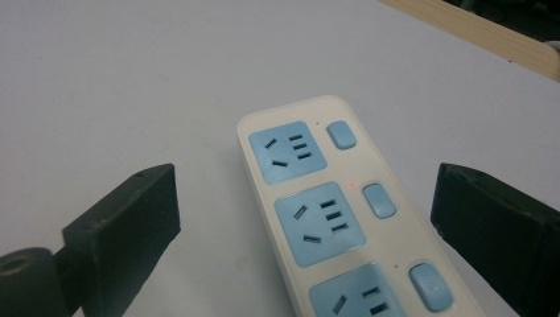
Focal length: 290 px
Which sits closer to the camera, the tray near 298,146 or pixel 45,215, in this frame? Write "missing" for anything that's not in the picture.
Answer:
missing
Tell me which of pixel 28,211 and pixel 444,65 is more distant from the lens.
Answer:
Pixel 444,65
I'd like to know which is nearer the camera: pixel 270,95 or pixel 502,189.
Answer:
Pixel 502,189
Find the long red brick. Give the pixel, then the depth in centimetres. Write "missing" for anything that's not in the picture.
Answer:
missing
